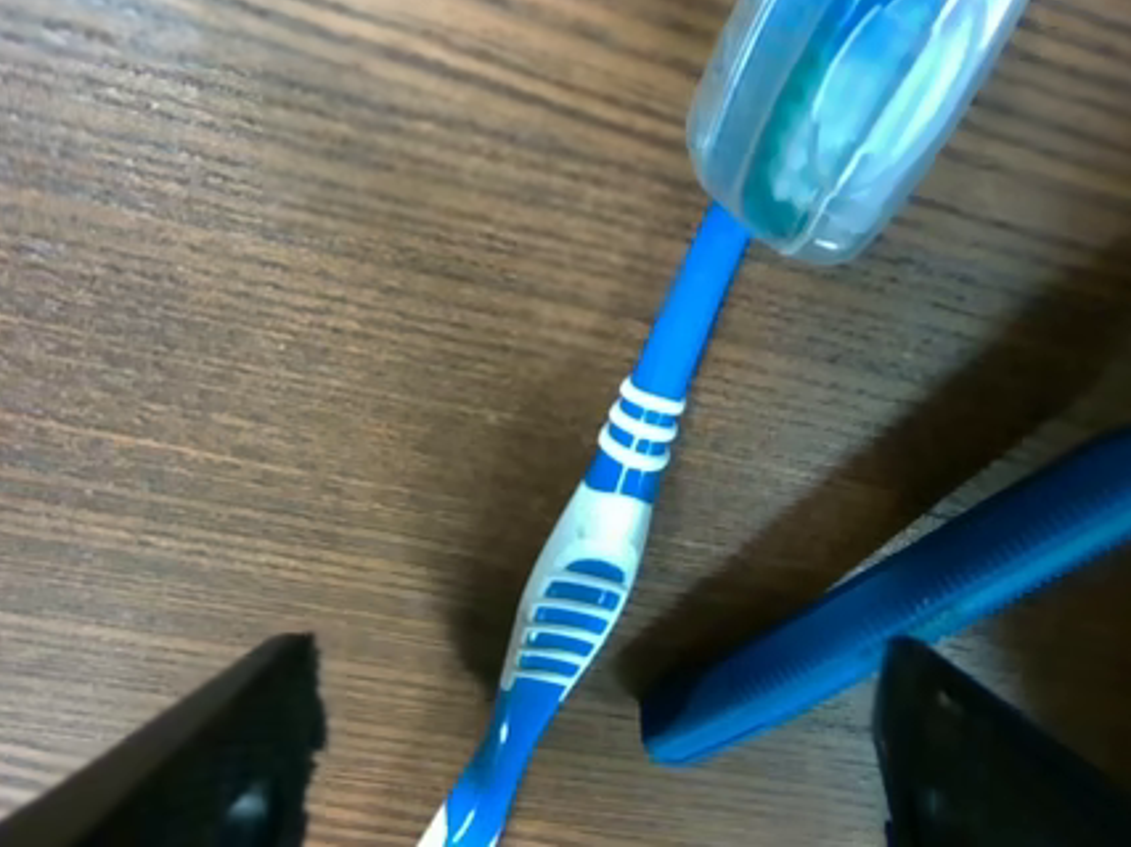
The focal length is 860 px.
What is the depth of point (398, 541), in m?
0.123
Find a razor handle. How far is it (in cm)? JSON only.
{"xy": [999, 567], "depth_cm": 10.7}
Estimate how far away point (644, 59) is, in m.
0.094
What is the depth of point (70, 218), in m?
0.100
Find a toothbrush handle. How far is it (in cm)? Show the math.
Location: (589, 586)
Opposite edges: (559, 521), (638, 557)
Span in the image = √((638 - 559)² + (557 - 521)²) = 87 px
Real span ≈ 1.2 cm
Depth = focal length · real span / span in the image = 860 · 1.2 / 87 = 11.9 cm
